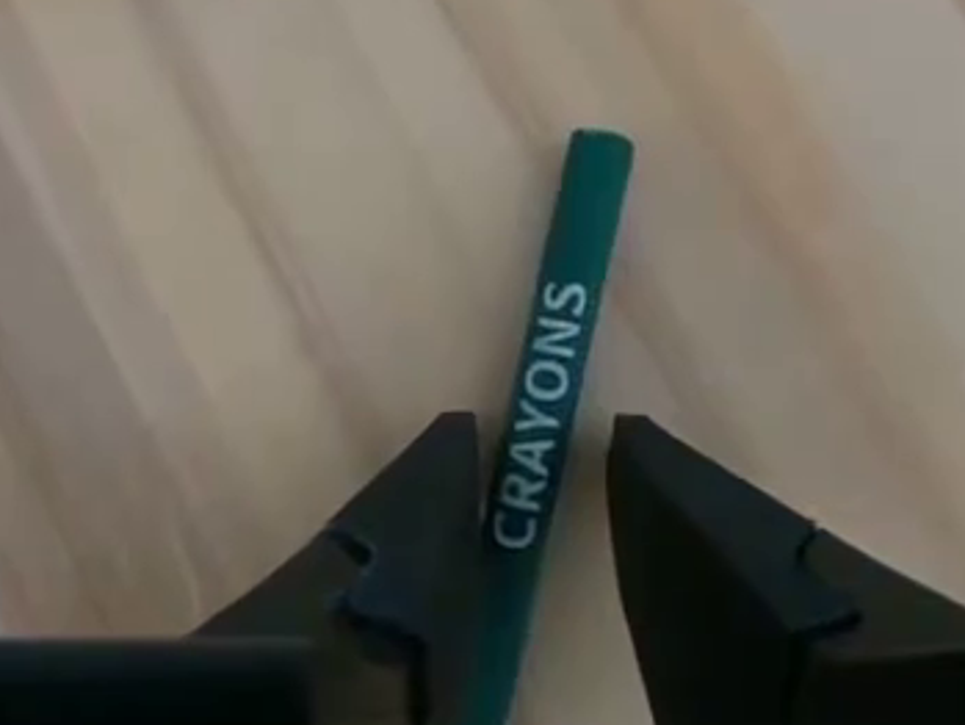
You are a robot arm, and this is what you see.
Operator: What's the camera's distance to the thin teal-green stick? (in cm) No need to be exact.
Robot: approximately 10 centimeters
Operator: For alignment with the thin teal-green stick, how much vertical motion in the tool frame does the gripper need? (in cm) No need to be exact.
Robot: up 3 centimeters
